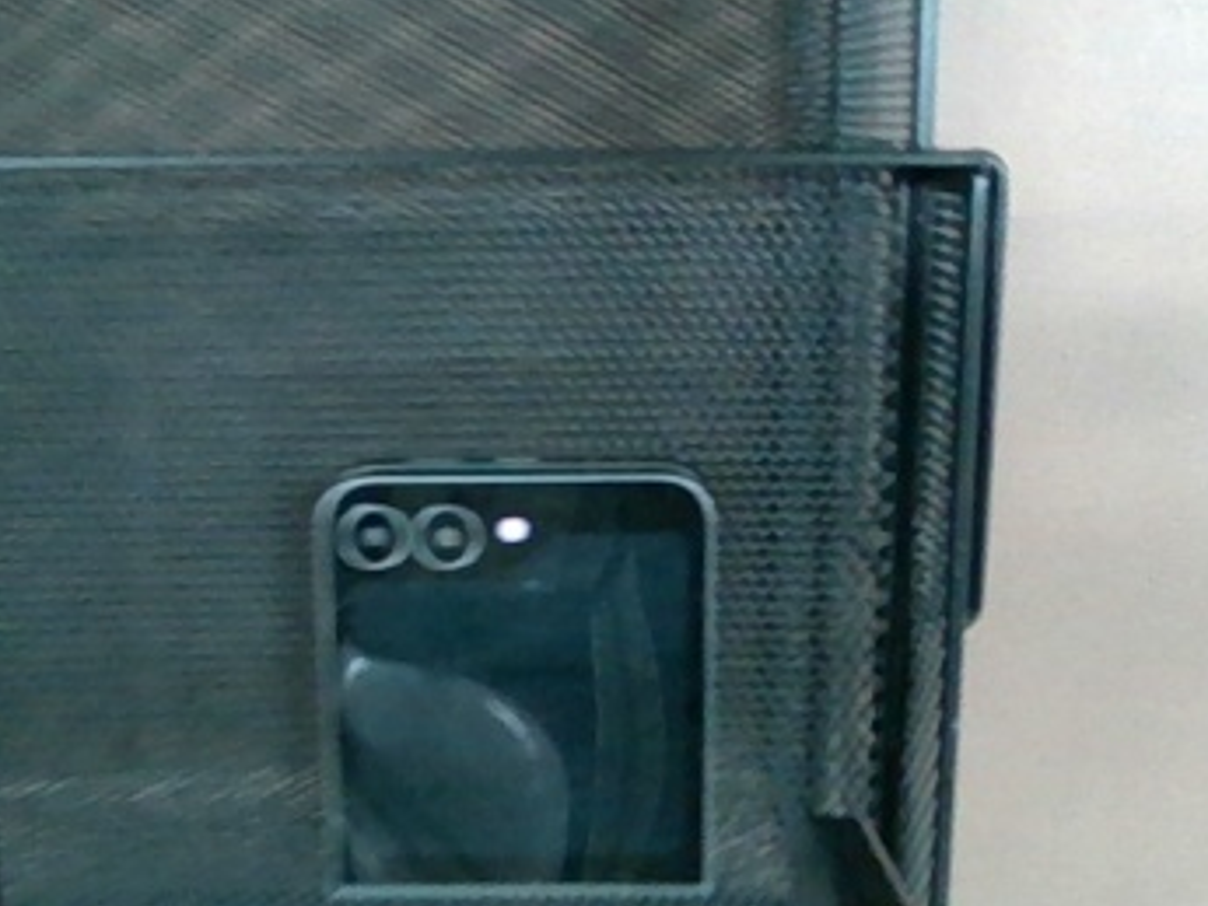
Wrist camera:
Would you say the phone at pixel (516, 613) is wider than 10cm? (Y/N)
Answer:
N
